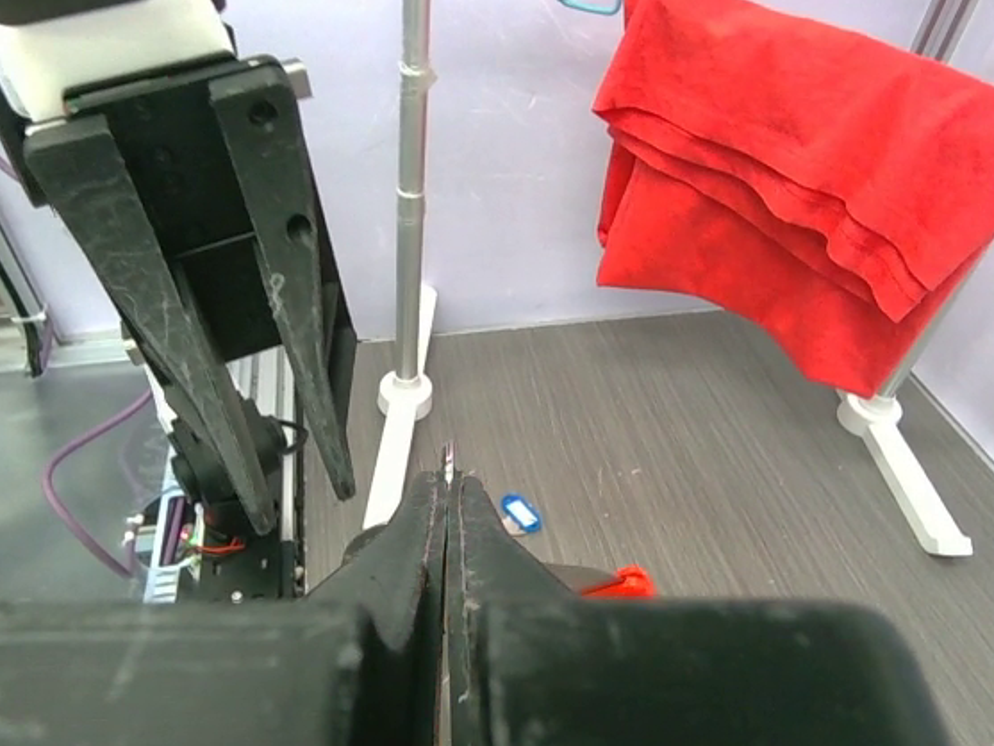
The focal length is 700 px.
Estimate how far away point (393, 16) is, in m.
0.66
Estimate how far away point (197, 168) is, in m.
0.20
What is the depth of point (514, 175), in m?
0.80
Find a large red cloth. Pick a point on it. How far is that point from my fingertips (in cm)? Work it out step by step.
Where the fingertips would meet: pixel (447, 488), depth ≈ 14.9 cm
Large red cloth: pixel (811, 177), depth ≈ 51.7 cm
Ahead = object depth - fingertip depth = 51.7 - 14.9 = 36.8 cm
Right of the fingertips ≈ 26.5 cm
Down from the fingertips ≈ -18.6 cm
Total distance = √(ahead² + right² + down²) = √(36.8² + 26.5² + (-18.6)²) = 49.0 cm
